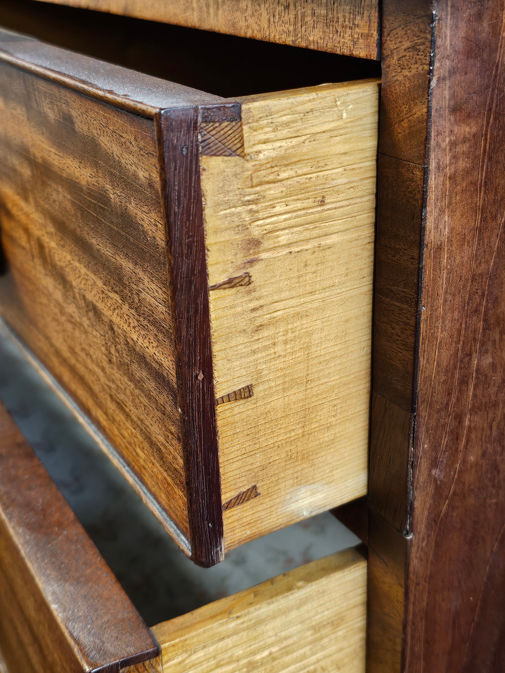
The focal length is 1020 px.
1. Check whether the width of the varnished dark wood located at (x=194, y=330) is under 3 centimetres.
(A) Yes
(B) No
A
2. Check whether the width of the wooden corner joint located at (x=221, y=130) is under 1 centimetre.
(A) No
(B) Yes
A
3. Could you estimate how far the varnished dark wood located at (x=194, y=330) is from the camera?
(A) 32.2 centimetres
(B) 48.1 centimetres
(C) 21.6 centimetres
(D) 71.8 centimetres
B
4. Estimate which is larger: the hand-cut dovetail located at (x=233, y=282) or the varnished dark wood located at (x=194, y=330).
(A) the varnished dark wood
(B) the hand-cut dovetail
A
